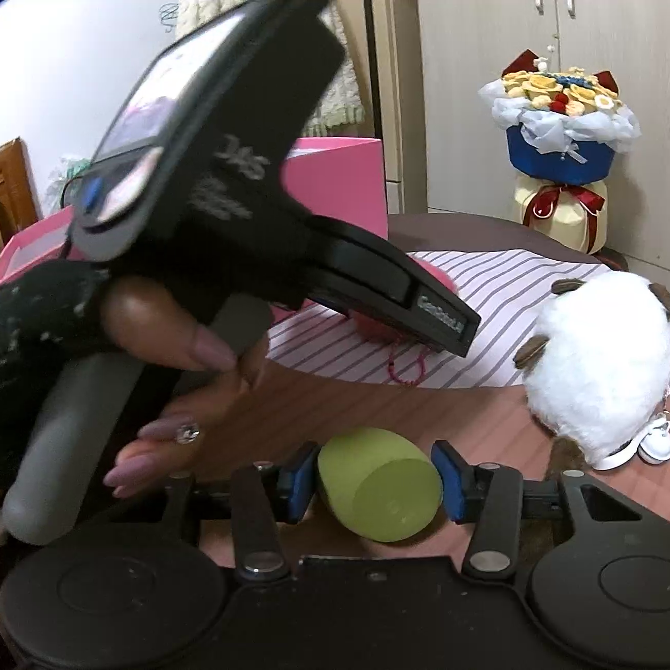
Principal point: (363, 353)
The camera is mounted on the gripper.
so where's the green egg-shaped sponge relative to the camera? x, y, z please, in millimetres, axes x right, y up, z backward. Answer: (2, -34, -106)
